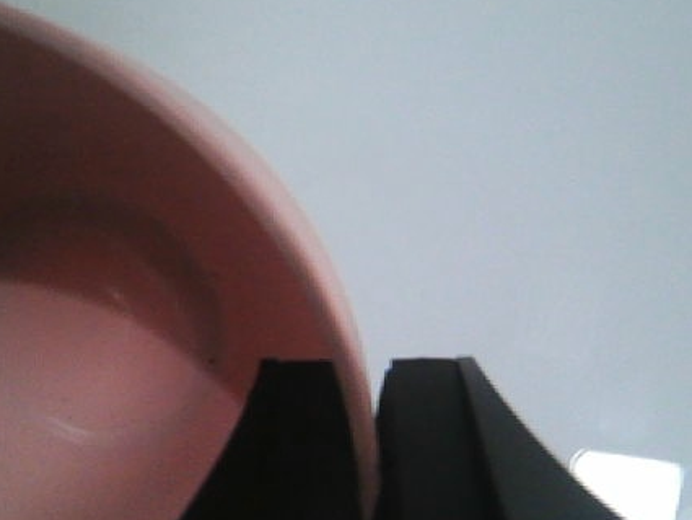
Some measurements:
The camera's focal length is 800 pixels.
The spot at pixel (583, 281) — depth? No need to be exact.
I'd estimate 39 centimetres.
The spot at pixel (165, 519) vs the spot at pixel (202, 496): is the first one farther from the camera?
yes
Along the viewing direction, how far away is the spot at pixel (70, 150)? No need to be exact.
It's roughly 16 centimetres from the lens.
